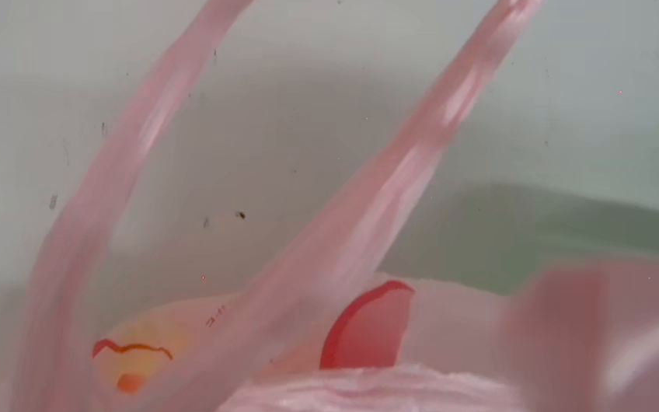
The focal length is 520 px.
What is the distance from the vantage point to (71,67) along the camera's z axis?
328mm

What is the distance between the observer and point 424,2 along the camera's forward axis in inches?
17.80

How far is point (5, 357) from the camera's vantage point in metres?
0.274

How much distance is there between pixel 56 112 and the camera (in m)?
0.317

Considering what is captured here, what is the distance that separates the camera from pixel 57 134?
314 millimetres

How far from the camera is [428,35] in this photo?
44.4 centimetres

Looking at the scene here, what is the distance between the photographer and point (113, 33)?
34.5 centimetres

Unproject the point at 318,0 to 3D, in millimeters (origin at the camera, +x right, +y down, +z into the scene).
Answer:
(-11, -155, 416)

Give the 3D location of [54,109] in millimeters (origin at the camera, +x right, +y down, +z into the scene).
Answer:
(-183, -60, 317)

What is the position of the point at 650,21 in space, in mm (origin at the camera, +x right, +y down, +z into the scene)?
(277, -158, 534)

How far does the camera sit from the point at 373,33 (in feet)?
1.397

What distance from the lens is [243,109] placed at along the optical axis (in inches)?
14.50
